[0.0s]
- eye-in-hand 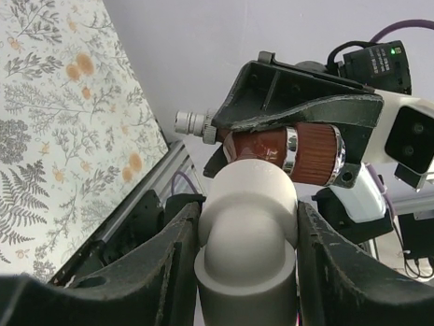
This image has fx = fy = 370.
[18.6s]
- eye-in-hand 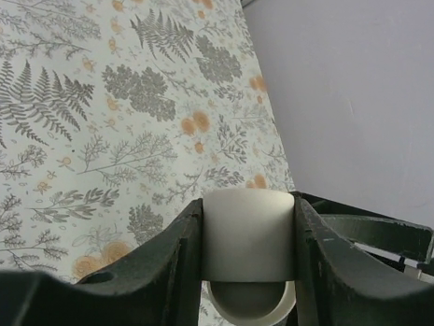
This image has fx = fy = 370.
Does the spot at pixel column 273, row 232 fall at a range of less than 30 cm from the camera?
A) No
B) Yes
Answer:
B)
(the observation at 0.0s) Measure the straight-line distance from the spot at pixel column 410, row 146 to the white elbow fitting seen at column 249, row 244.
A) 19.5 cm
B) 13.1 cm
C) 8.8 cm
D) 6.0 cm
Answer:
A)
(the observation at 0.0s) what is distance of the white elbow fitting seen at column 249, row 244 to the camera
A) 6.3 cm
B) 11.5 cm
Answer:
B)
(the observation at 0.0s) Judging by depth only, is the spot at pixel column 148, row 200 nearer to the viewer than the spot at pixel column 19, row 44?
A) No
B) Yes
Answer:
A)
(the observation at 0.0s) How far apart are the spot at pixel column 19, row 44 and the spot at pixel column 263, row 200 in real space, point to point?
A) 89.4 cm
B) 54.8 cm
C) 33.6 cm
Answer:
B)
